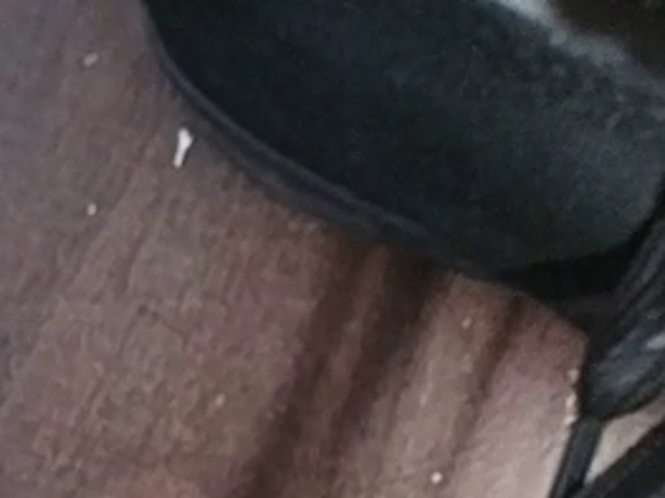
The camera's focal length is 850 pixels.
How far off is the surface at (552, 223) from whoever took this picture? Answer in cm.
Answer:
7.9 cm
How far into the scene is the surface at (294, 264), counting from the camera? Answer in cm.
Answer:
13.1 cm
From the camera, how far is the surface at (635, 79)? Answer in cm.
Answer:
6.8 cm
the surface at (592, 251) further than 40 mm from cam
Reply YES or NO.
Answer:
YES
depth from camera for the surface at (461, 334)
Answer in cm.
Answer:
12.7 cm
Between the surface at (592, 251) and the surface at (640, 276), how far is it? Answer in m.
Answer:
0.008 m
